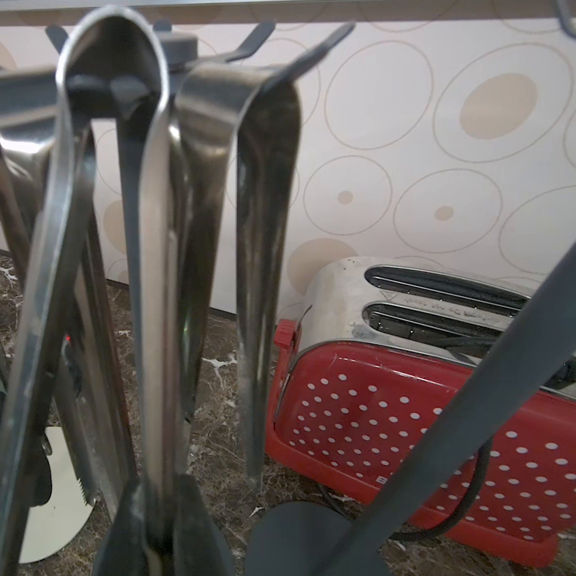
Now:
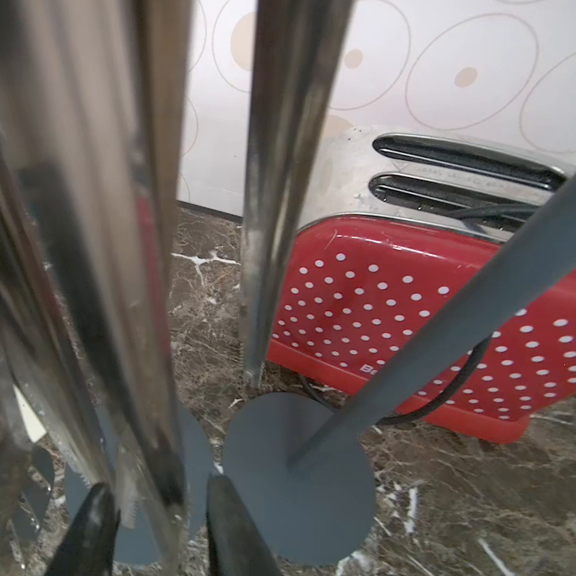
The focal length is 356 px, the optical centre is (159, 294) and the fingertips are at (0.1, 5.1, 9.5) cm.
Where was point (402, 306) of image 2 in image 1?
[404, 423]
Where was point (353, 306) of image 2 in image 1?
[360, 420]
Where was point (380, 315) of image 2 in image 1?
[385, 430]
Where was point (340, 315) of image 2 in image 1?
[350, 428]
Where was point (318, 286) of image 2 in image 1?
[326, 401]
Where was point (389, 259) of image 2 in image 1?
[385, 381]
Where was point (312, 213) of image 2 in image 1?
[314, 336]
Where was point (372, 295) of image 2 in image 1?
[375, 412]
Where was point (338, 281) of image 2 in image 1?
[344, 398]
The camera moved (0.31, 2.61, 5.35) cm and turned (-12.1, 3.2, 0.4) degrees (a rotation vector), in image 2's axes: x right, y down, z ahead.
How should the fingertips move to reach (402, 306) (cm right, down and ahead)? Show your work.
Same point in image 1: (404, 423)
Lens distortion: small
Without the rotation = (404, 423) rotated by (12.1, -3.2, -0.4) degrees = (365, 338)
Parallax in x = 365 - 402 = -37 px
Pixels from centre = 365 - 159 = 206 px
Depth = (focal length * move right - pixels from centre * move ahead) / parallax = (356 * 0.31 - 206 * 5.35) / (-37) = (110.36 - 1102.1) / (-37) = -991.74 / (-37) = 26.8 cm
Right of the camera = (x - centre x) * depth / focal length = (402 - 159) * 26.8 / 356 = 18.3 cm
Down from the camera = (y - centre y) * depth / focal length = (306 - 294) * 26.8 / 356 = 0.9 cm
From the fingertips = (right, down, depth) - fingertips = (18.3, 0.9, 26.8) - (0.1, 5.1, 9.5) = (18.2, -4.2, 17.3) cm
Between the fingers? no
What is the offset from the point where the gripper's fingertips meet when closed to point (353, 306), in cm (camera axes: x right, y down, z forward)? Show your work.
Same point in image 1: (360, 420)
Lens distortion: small, but non-square pixels can throw off triangulation
Depth by eye ≈ 29.8 cm
Right of the camera = (x - centre x) * depth / focal length = (353 - 159) * 29.8 / 356 = 16.2 cm
Down from the camera = (y - centre y) * depth / focal length = (306 - 294) * 29.8 / 356 = 1.0 cm
From the fingertips = (right, down, depth) - fingertips = (16.2, 1.0, 29.8) - (0.1, 5.1, 9.5) = (16.1, -4.1, 20.3) cm
Between the fingers? no
